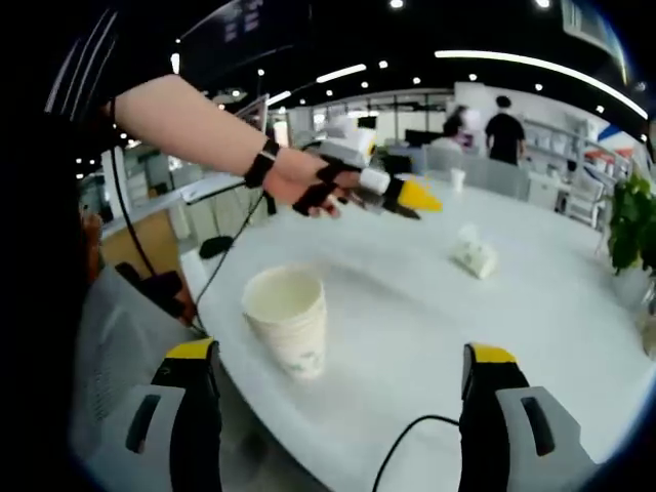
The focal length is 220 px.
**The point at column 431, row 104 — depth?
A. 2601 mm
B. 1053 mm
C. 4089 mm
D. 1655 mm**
C. 4089 mm

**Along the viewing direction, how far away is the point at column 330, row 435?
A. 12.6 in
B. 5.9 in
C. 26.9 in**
B. 5.9 in

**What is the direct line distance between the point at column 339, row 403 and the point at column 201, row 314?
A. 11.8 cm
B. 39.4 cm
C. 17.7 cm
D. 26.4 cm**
D. 26.4 cm

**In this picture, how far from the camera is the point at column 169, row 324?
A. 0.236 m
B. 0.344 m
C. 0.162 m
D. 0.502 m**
A. 0.236 m

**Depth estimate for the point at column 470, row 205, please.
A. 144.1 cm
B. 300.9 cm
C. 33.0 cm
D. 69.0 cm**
D. 69.0 cm

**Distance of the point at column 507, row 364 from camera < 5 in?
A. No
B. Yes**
B. Yes

